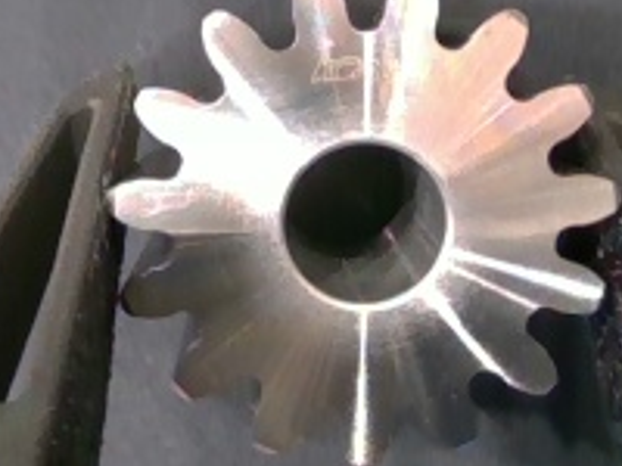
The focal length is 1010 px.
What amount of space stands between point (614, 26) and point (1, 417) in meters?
0.092

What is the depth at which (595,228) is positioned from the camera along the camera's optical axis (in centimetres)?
10.9

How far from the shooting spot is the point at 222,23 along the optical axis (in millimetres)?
102

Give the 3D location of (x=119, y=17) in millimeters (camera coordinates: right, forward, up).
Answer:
(-26, 132, 29)

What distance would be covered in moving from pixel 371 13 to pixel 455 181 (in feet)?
0.127

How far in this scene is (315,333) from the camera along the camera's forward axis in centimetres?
10.0

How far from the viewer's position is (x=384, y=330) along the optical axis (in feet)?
0.329

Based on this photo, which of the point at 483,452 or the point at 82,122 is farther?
the point at 483,452

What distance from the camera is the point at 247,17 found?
131 mm

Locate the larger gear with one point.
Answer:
(359, 212)

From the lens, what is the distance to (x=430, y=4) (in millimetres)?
101

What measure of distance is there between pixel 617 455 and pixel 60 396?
92mm

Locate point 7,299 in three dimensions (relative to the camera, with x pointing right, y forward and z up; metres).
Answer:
(-0.027, 0.089, -0.006)

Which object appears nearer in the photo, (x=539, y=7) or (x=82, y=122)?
(x=82, y=122)

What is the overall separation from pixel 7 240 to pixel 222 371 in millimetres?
25

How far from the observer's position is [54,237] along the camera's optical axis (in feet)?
0.321

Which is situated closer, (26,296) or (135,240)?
(26,296)

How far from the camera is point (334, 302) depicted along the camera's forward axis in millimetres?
100
